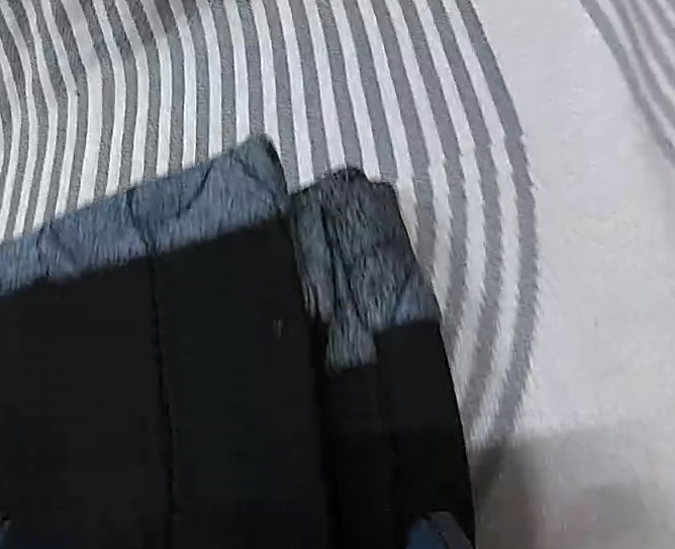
Give the depth of the point at [383, 329] relative to the camera.
=> Roughly 193 mm.
The point at [658, 15] is how far from the camera?
=> Estimated at 275 mm.
I want the one farther from the camera, the point at [281, 25] or the point at [91, 462].
=> Farther: the point at [281, 25]
Q: distance between the point at [39, 410] and the point at [658, 15]?
=> The distance is about 339 mm.
What's the z-distance of the point at [107, 429] from the camera?
=> Around 181 mm.
What's the camera depth reading for the point at [219, 287]?
=> 189 mm, roughly.
distance camera the point at [39, 410]
=> 190 mm, roughly.
